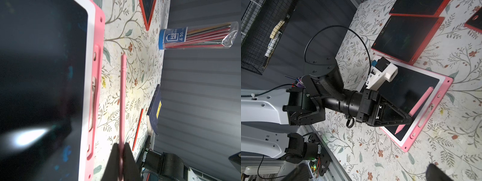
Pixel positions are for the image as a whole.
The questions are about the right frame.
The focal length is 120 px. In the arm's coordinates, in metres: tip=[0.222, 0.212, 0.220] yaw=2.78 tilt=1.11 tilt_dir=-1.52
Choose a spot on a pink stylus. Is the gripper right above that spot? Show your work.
Pink stylus: at (418, 105)
Where the gripper would land: (436, 171)
Error right in the picture ≈ 0.000 m
Error up in the picture ≈ 0.122 m
Picture right, in the arm's axes = (cos(yaw), sin(yaw)) = (cos(2.78), sin(2.78)) = (-0.935, 0.354)
Picture up, in the arm's axes = (-sin(yaw), cos(yaw)) = (-0.354, -0.935)
Move = error right * picture right + error up * picture up = 0.000 * (-0.935, 0.354) + 0.122 * (-0.354, -0.935) = (-0.043, -0.114) m
Goal = tip + move = (0.222, 0.212) + (-0.043, -0.114) = (0.179, 0.098) m
Length of the move = sqrt((-0.043)^2 + (-0.114)^2) = 0.122 m
Lined up (within 0.02 m)? 0.122 >= 0.02, so no
